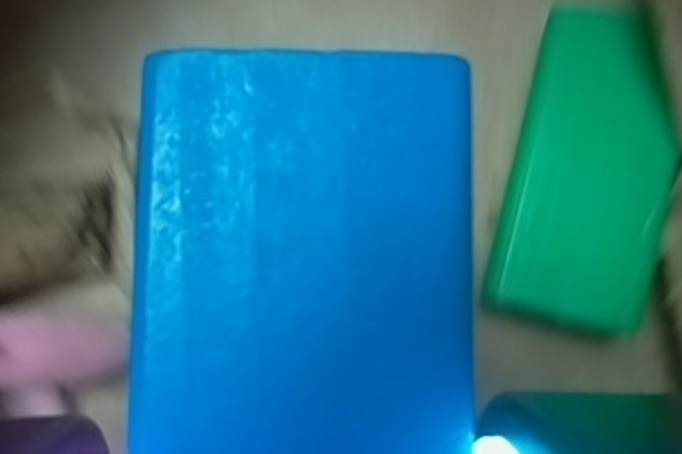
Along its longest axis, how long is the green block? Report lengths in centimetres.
6.3cm
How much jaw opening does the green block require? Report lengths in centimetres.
2.8cm
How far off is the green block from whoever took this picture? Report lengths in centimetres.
11.1cm
